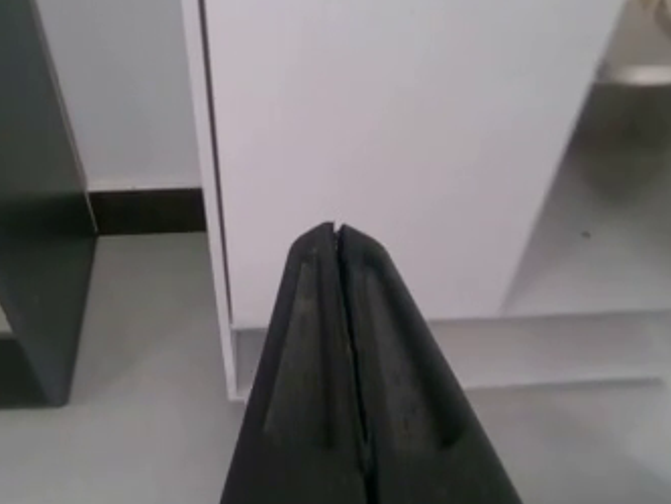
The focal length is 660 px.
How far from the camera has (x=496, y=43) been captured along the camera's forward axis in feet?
1.335

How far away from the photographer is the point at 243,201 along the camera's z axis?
47.9 cm

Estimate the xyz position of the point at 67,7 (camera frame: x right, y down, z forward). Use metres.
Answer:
(-0.258, -0.235, 0.624)

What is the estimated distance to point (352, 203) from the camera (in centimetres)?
48.9

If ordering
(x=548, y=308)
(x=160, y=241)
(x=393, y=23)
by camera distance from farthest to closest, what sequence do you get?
(x=160, y=241)
(x=548, y=308)
(x=393, y=23)

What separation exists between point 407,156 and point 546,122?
0.093 meters

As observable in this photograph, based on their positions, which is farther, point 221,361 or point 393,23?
point 221,361

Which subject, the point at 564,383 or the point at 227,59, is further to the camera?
the point at 564,383

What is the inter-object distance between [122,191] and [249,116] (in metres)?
0.405

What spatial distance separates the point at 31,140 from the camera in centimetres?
59.5

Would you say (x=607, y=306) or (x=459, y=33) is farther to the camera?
(x=607, y=306)

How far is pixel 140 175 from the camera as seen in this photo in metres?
0.774

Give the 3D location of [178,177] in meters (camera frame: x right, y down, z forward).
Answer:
(-0.188, -0.089, 0.782)

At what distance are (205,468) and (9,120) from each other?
361 millimetres

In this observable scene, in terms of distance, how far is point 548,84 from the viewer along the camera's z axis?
16.97 inches

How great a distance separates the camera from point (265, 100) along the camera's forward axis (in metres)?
0.420

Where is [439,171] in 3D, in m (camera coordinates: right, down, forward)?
(0.072, -0.056, 0.474)

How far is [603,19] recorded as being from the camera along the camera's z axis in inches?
15.87

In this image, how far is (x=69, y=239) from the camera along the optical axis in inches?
27.53

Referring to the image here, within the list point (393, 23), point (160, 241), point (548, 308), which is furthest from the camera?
point (160, 241)

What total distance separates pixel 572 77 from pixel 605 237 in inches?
10.71

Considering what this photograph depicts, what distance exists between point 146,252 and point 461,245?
0.432 meters

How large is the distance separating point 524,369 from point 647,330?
0.446 feet
